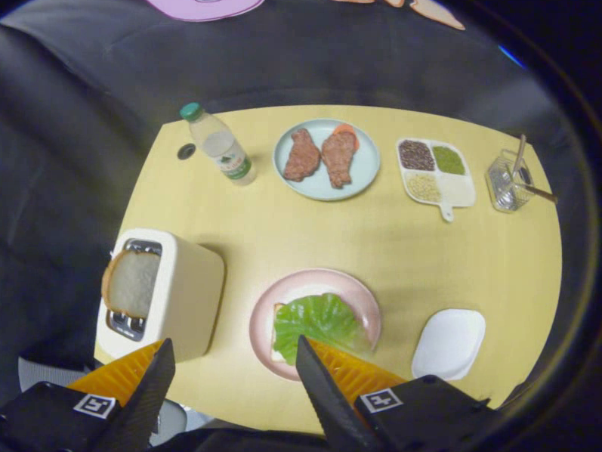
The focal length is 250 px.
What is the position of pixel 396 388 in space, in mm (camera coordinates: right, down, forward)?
(44, 69, 72)

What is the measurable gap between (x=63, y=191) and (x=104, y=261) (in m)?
0.312

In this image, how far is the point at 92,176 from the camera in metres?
0.535

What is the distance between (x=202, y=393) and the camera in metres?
0.336

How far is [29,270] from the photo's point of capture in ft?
1.152

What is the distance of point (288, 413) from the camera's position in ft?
1.025

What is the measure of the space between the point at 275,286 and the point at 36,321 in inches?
29.99

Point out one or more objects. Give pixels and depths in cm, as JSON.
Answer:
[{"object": "leafy greens", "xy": [319, 323], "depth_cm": 35.6}, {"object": "toaster", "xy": [186, 297], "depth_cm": 30.2}, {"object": "bread slice", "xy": [132, 282], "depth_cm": 24.9}, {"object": "pink plate", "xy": [277, 297], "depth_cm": 38.8}, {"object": "yellow table", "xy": [405, 259], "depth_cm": 40.1}]

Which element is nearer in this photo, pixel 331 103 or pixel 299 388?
pixel 299 388

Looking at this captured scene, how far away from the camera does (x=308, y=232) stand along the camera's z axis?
441mm

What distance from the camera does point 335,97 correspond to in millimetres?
614

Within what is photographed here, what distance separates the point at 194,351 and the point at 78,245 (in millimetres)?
560

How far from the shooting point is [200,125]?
319mm

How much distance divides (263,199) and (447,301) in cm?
40.7

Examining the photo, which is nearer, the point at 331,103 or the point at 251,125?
the point at 251,125

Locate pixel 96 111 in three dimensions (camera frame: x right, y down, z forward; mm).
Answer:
(-574, -431, 480)

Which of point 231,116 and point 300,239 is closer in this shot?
point 300,239

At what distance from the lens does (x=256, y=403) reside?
0.324 m
